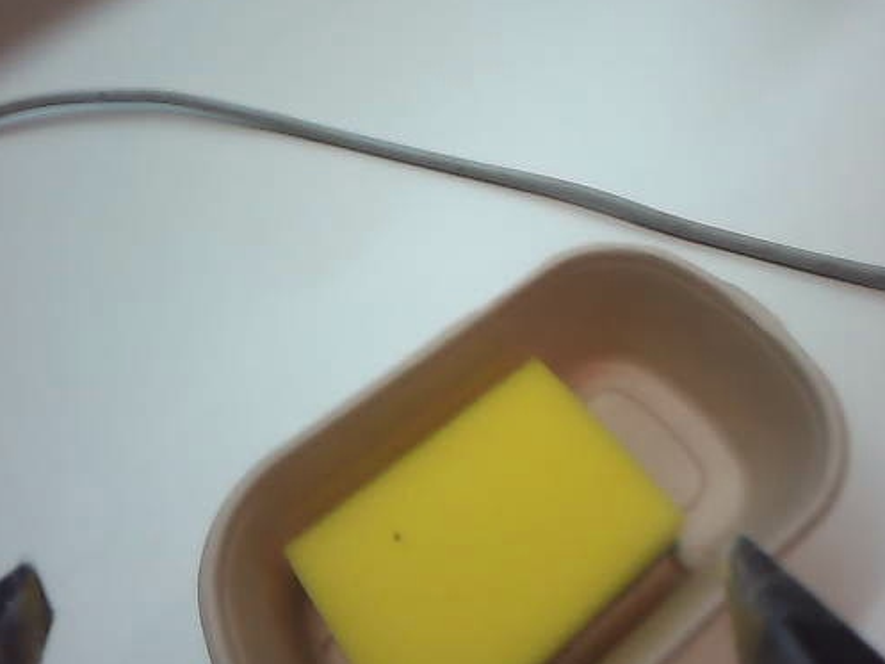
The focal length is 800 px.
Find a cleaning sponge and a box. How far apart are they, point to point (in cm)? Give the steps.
Cleaning sponge: at (481, 538), depth ~ 24.5 cm
Box: at (812, 422), depth ~ 26.2 cm
Difference across the image ~ 11.3 cm
Depth difference = 26.2 - 24.5 = 1.7 cm
Straight-line distance = sqrt(difference across the image**2 + depth difference**2) = sqrt(11.3**2 + 1.7**2) = 11.4 cm
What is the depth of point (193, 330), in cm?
34.2
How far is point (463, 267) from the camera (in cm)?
34.7
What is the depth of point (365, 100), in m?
0.413
